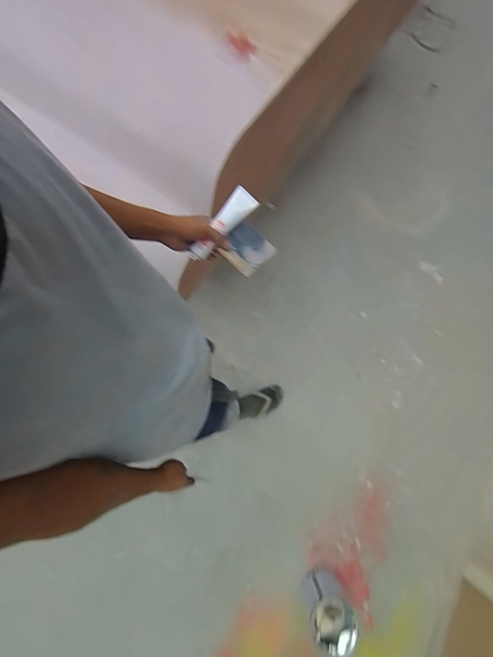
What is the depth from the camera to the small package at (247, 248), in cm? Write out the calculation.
Edges: (231, 230), (264, 263)
Actual size across the line of sight ≈ 9.8 cm
Apparent size = √((264 - 231)² + (263 - 230)²) = 47 px
Focal length ≈ 320 px
Distance from the camera = focal length · actual size / apparent size = 320 · 9.8 / 47 = 66.7 cm
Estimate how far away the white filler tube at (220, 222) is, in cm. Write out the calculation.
Edges: (250, 193), (190, 257)
Actual size across the line of sight ≈ 17.6 cm
Apparent size = √((250 - 190)² + (257 - 193)²) = 88 px
Distance from the camera = focal length · actual size / apparent size = 320 · 17.6 / 88 = 64.0 cm
